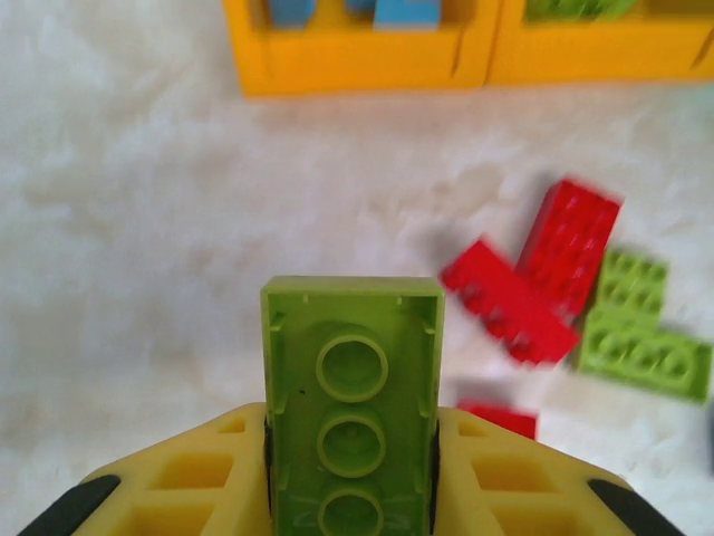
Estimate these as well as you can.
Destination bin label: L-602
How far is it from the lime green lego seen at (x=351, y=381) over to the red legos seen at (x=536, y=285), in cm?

approximately 15.4cm

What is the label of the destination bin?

The destination bin label is L-602.

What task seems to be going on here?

Sorting toy bricks into bins by colour.

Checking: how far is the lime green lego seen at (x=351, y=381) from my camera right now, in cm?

approximately 8.2cm

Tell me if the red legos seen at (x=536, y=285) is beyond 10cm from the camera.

yes

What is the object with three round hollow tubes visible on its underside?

It is a green toy building brick.

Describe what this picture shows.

A yellow gripper holds a green toy brick above a pale mottled surface with loose red and green bricks, and orange bins holding blue and green pieces sit at the top.

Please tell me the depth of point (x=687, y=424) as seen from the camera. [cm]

approximately 21.8cm

